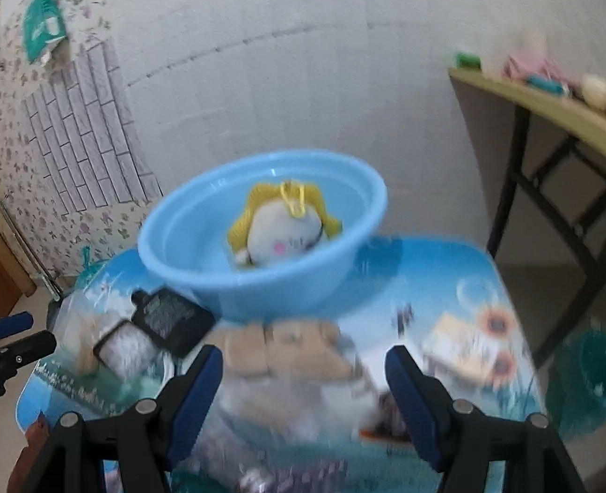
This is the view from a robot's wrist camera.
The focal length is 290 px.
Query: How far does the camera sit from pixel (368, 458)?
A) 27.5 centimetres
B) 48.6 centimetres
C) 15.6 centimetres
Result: C)
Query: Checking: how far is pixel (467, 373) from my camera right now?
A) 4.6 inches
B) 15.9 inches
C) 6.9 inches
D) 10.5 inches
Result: C)
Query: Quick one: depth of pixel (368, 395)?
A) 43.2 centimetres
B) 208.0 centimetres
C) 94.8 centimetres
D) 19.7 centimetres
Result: D)
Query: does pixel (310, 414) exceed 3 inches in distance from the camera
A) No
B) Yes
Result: B)
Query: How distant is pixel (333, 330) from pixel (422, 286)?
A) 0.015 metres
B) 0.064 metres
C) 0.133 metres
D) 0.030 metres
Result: C)
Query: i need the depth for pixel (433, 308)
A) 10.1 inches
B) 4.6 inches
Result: A)
